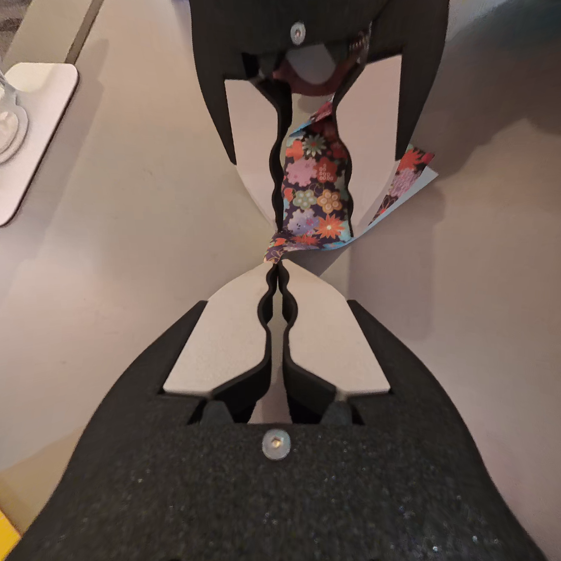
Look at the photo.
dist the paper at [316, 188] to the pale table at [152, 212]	15.5 cm
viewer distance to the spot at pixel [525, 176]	14.5 cm
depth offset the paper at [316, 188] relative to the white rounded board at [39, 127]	-11.4 cm
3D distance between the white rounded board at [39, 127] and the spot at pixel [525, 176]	49.3 cm
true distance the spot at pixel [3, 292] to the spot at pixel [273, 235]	31.9 cm
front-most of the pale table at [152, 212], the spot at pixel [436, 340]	The spot at pixel [436, 340]
